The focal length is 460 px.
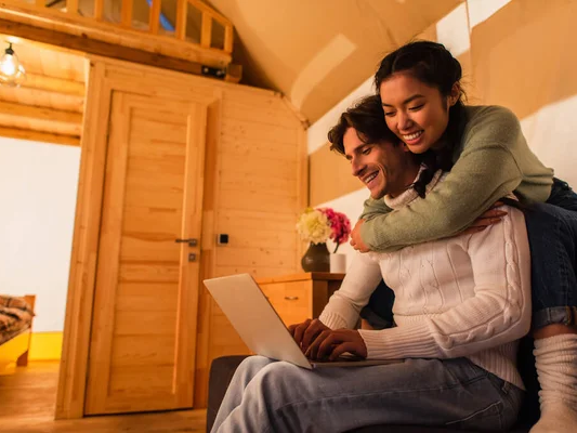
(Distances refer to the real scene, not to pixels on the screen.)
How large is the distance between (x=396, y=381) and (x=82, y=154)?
252 centimetres

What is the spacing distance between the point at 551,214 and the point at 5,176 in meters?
5.67

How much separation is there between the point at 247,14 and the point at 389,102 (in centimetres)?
221

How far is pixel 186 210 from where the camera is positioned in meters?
2.97

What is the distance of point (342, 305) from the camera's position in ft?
4.21

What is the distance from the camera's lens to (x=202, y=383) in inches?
112

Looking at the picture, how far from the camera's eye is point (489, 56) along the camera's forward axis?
6.07ft

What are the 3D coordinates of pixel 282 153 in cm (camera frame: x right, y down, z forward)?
(-5, -46, 334)

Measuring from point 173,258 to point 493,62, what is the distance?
207cm

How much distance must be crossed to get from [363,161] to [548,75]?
2.81ft

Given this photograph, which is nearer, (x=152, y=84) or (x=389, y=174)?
(x=389, y=174)

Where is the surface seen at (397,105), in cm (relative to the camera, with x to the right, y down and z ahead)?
(27, -27, 113)

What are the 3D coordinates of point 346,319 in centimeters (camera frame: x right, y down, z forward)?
(16, 28, 126)

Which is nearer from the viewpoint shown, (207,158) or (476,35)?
(476,35)

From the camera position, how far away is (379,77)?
119cm

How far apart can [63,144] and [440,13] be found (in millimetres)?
4213

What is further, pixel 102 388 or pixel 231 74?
pixel 231 74

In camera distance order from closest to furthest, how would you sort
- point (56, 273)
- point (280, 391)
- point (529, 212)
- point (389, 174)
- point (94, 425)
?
point (280, 391) → point (529, 212) → point (389, 174) → point (94, 425) → point (56, 273)

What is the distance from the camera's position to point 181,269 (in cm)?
290

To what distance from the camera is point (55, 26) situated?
282cm

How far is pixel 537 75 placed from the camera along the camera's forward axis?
5.36 ft

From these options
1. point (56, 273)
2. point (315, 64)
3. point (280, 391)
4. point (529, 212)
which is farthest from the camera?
point (56, 273)

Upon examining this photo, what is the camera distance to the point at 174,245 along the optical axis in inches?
115
